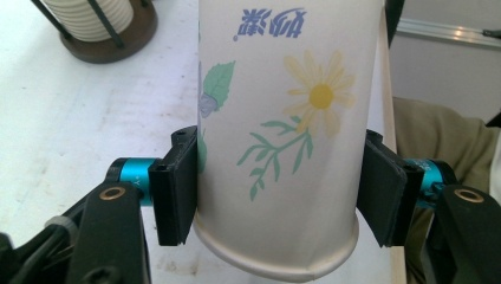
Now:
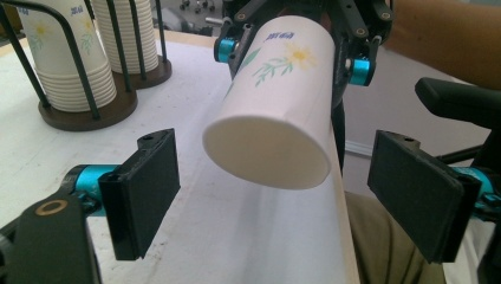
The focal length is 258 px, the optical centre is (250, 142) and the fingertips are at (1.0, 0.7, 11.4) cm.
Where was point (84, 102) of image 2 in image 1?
[102, 29]
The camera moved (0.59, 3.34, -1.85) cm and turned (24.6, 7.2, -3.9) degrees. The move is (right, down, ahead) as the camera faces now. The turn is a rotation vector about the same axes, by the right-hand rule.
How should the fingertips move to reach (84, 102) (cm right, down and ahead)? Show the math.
Same point in image 1: (102, 29)
Lens distortion: small
Corrected for the turn = (102, 29) rotated by (-24.6, -7.2, 3.9) degrees = (77, 132)
Parallax in y = 132 - 102 = 30 px
Pixels from centre = 132 - 142 = -10 px
Depth = (focal length · move down - pixels from centre · move ahead) / parallax = (258 · 3.34 - (-10) · (-1.85)) / 30 = (861.72 - 18.5) / 30 = 843.22 / 30 = 28.1 cm
Right of the camera ≈ -18.3 cm
Down from the camera ≈ -4.4 cm
Offset = (right, down, depth) - fingertips = (-18.3, -4.4, 28.1) - (1.0, 0.7, 11.4) = (-19.3, -5.1, 16.7) cm
Between the fingers? no
